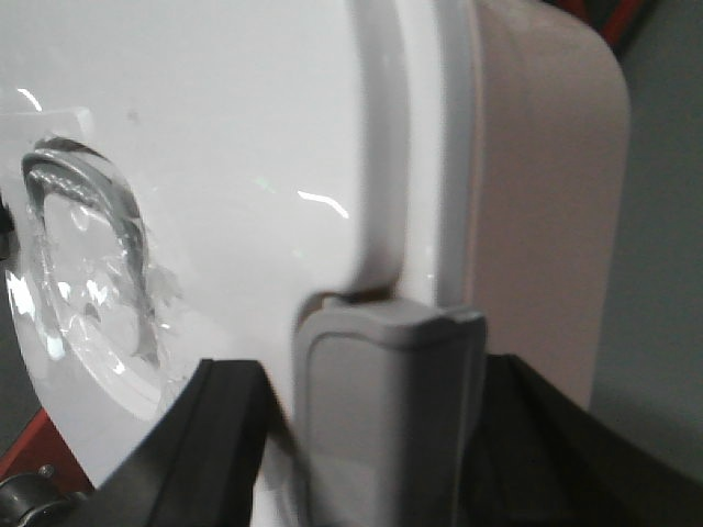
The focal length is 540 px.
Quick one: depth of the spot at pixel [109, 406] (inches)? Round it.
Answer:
About 8 inches
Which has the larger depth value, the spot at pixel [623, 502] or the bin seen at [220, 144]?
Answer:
The bin seen at [220, 144]
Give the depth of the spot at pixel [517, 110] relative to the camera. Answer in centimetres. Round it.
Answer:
About 10 centimetres
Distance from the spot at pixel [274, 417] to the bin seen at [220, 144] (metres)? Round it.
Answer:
About 0.06 metres
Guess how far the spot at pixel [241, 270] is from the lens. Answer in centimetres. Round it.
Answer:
About 12 centimetres
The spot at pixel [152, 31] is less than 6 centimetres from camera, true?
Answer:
No
